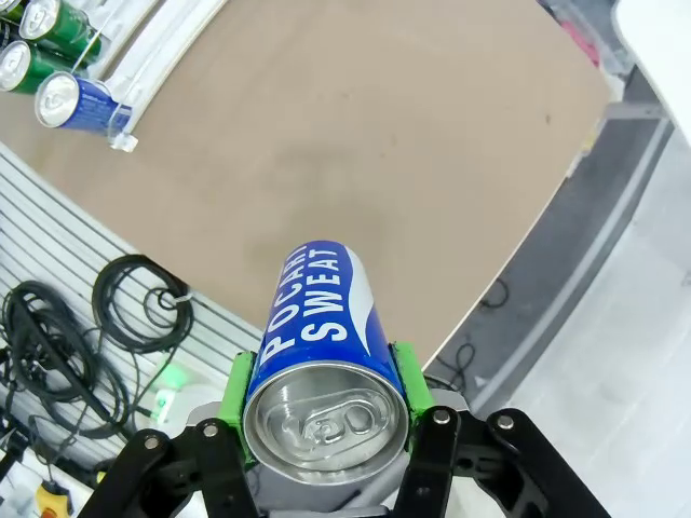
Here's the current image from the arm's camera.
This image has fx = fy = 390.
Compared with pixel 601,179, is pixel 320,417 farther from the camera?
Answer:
no
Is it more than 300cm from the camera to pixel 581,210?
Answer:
no
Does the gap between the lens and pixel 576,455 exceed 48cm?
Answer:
yes
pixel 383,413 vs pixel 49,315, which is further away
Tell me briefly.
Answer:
Pixel 49,315 is further.
